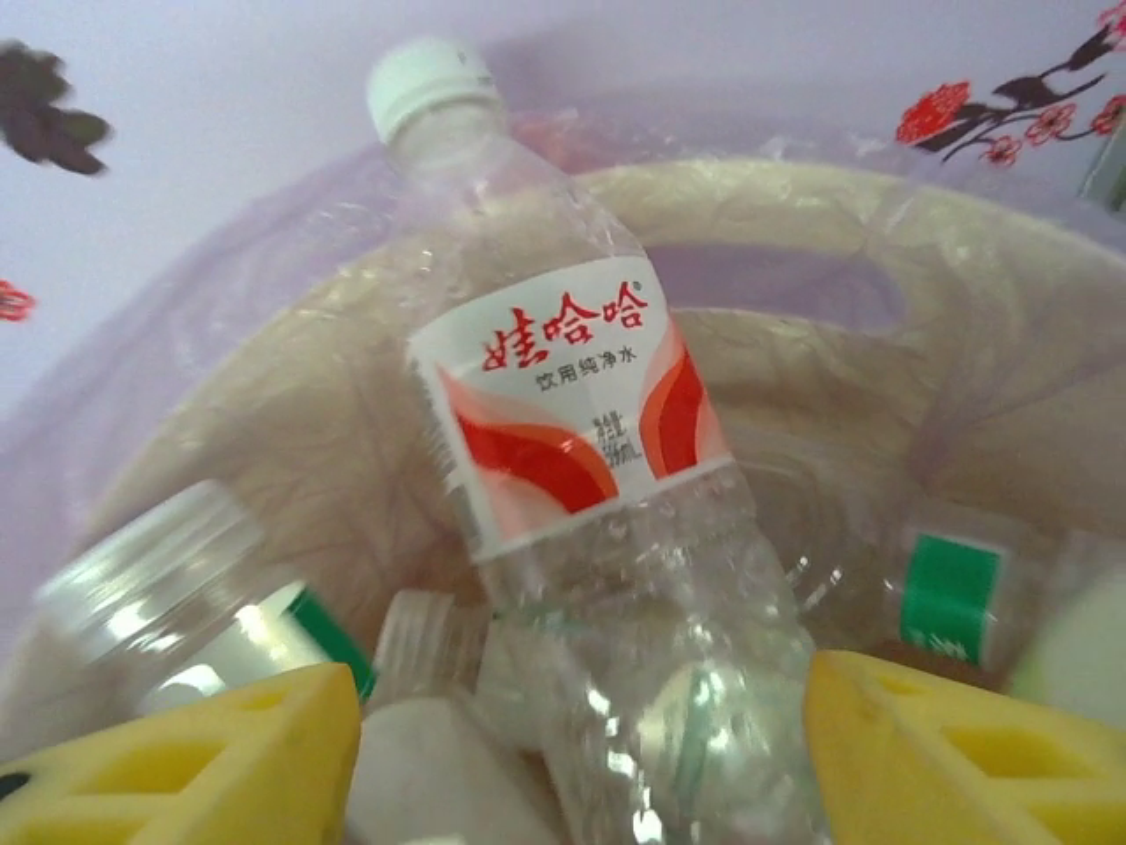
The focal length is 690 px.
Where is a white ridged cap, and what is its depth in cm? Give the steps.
Location: (424, 74)
Endpoints: (368, 104), (482, 62)
Span in the image = sqrt((482 - 368)^2 + (104 - 62)^2) = 121 px
Actual span: about 3.0 cm
Distance from the camera = focal length * actual span / span in the image = 690 * 3.0 / 121 = 17.1 cm
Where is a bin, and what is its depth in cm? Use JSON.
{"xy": [889, 307], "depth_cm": 18.9}
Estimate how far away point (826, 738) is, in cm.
8.7
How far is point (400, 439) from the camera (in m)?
0.225
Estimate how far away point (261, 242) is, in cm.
16.7
